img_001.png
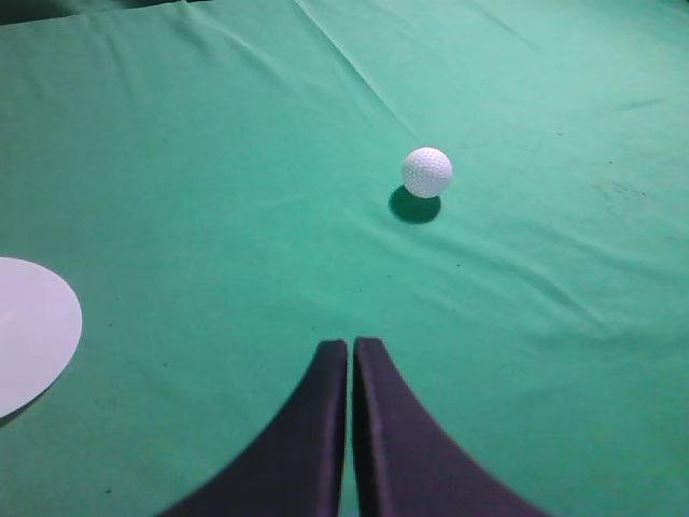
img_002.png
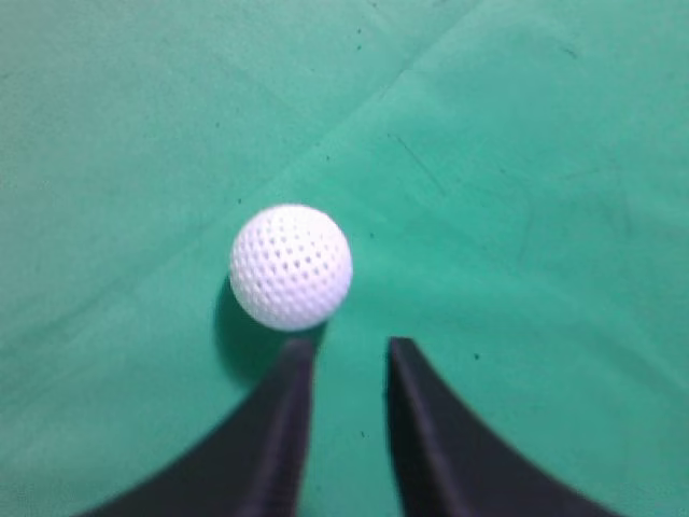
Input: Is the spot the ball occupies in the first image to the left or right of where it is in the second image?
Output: right
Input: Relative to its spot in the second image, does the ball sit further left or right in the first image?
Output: right
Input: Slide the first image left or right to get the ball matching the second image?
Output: left
